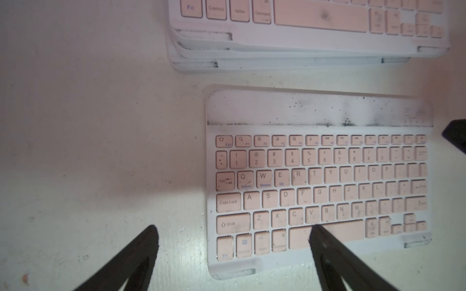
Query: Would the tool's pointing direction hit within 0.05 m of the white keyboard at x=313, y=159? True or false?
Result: False.
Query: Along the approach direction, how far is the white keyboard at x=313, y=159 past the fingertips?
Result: The white keyboard at x=313, y=159: 0.072 m.
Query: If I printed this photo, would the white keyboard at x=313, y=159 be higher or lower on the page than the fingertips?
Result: The white keyboard at x=313, y=159 is higher in the photo.
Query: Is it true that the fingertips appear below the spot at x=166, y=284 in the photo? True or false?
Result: False.
